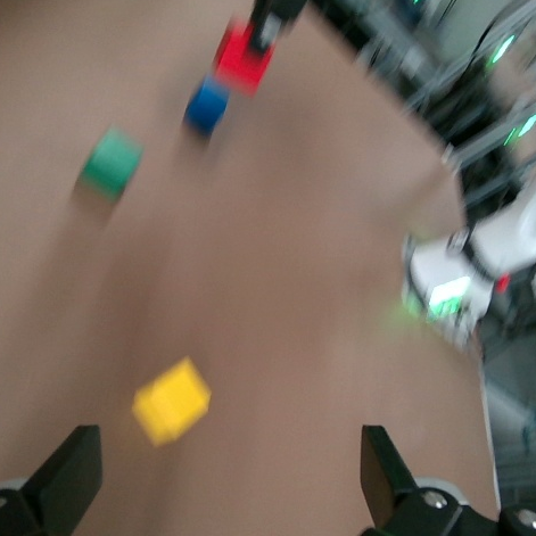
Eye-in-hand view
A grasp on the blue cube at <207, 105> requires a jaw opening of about 2 in.
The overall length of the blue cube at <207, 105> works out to 3 in.
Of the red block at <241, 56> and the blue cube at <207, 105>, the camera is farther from the blue cube.
